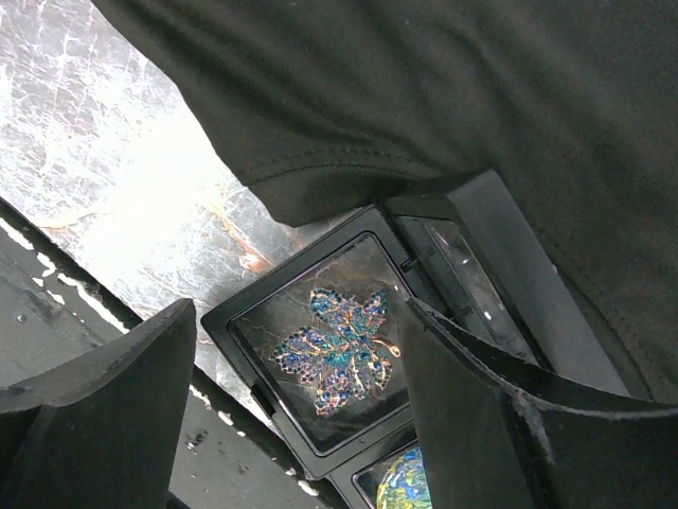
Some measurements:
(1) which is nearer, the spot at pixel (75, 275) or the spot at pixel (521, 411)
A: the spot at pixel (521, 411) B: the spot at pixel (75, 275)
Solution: A
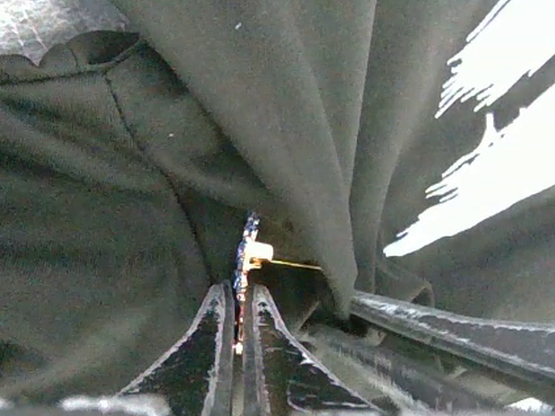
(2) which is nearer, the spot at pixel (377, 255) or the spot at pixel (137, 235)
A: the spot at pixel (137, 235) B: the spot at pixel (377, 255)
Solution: A
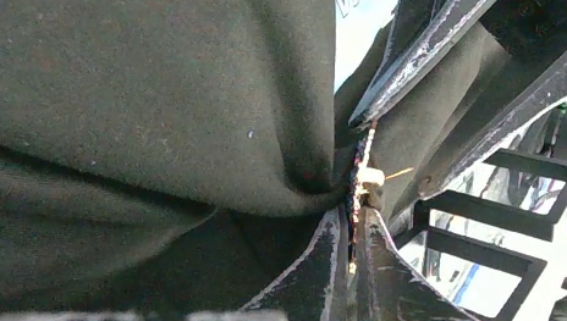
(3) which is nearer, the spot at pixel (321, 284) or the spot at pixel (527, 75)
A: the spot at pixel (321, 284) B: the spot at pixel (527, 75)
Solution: A
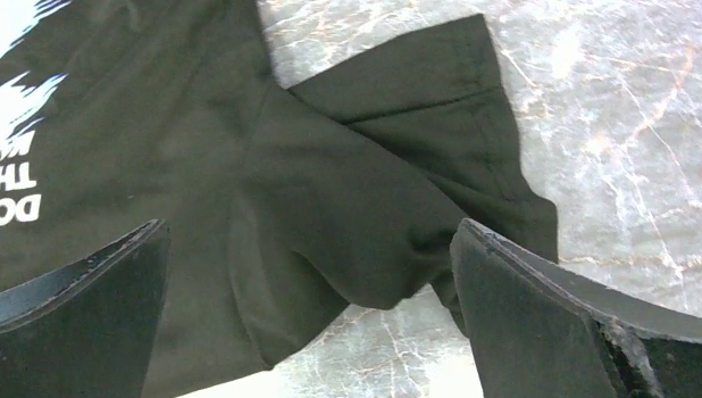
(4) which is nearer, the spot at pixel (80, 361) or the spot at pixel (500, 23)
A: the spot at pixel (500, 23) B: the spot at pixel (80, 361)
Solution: B
